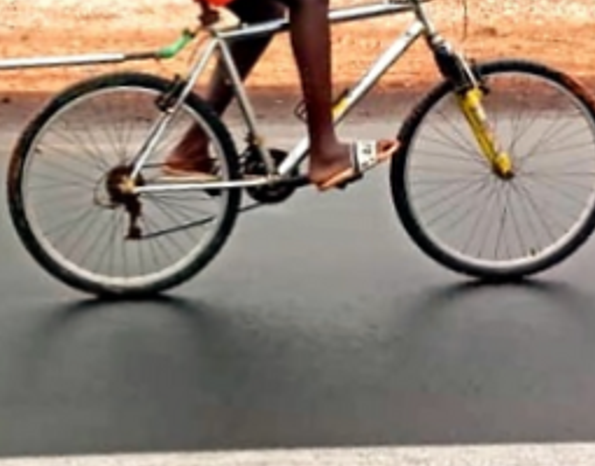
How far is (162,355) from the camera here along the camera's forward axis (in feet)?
15.8

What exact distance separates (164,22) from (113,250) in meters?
7.36

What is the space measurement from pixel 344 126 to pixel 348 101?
240cm

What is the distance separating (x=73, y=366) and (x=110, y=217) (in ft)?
2.61

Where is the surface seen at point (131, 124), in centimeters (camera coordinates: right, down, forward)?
(-55, -36, 528)

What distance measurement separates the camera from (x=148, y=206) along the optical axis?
17.5 ft

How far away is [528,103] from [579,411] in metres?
1.37

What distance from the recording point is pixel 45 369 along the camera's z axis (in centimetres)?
468

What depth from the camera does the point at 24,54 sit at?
35.5 ft

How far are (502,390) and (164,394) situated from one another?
0.95 meters

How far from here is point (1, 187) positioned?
262 inches

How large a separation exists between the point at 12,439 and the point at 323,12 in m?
1.78

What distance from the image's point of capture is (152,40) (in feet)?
38.1

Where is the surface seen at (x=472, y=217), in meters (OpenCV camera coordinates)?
(0.61, -0.06, 5.65)

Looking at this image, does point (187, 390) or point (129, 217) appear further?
point (129, 217)

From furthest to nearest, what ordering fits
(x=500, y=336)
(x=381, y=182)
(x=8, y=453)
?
(x=381, y=182)
(x=500, y=336)
(x=8, y=453)

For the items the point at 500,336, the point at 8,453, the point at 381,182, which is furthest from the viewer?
the point at 381,182

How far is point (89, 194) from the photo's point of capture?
17.6 feet

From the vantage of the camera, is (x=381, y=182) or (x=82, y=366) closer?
(x=82, y=366)

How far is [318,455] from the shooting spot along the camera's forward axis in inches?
163

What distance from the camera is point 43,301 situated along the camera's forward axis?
17.3ft

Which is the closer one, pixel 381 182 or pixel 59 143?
pixel 59 143

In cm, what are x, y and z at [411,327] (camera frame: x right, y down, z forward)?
(36, 29, 508)
